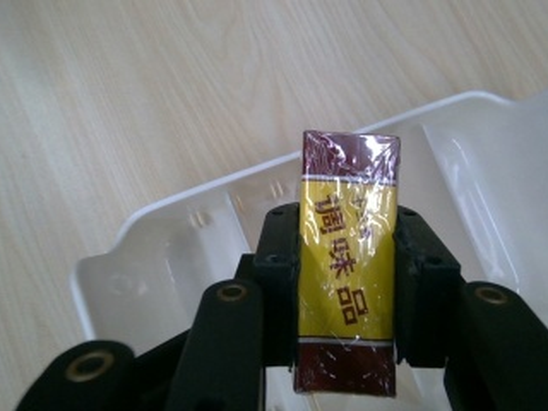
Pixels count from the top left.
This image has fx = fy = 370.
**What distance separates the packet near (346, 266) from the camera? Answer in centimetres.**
The camera is 8.8 centimetres from the packet near (346, 266).

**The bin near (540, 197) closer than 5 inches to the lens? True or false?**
False

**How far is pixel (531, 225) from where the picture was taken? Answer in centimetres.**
About 21.5 centimetres from the camera.

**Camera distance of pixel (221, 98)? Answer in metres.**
Roughly 0.249 metres.

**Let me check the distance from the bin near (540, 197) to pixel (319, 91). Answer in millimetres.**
roughly 151 millimetres

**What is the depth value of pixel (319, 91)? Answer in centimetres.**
About 25.1 centimetres from the camera.

